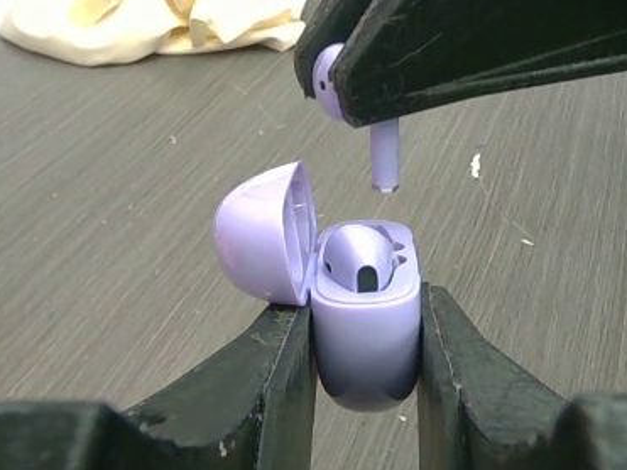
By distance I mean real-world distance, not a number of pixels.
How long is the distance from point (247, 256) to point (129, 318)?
1.016ft

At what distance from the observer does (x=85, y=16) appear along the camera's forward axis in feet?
2.144

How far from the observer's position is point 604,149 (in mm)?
498

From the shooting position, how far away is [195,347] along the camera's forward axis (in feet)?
1.266

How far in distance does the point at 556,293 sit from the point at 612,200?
107 mm

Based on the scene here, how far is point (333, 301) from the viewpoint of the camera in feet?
0.373

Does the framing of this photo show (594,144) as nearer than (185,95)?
Yes

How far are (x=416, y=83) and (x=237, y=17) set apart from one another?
553mm

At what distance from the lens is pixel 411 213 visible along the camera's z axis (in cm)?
45.9

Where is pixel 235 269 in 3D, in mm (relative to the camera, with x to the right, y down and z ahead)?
(-13, 6, 119)

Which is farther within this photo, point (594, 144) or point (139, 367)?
point (594, 144)

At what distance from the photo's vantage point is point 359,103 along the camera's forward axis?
0.419 feet

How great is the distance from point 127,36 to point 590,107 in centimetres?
43.5

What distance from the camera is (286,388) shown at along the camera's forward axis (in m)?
0.093

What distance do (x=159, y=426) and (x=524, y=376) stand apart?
0.049 metres

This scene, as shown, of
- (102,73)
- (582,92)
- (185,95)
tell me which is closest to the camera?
(582,92)

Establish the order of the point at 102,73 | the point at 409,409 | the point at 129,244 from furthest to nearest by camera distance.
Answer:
the point at 102,73 → the point at 129,244 → the point at 409,409

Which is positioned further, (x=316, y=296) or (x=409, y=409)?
(x=409, y=409)

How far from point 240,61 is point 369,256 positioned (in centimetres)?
57.0

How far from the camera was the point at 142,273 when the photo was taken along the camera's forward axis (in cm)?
43.6

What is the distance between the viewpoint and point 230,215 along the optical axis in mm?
119

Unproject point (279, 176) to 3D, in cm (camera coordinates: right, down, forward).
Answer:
(-0.6, -1.1, 12.6)

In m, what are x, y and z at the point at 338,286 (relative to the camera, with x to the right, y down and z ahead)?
(0.005, 0.009, 0.117)
